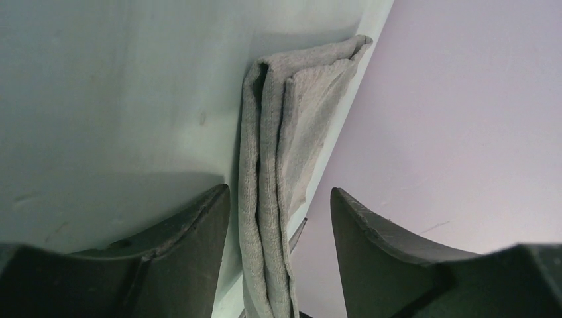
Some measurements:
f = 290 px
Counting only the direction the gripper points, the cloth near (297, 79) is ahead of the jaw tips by 37 millimetres.
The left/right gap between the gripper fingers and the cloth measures 9 millimetres right.
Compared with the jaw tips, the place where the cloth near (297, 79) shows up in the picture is higher.
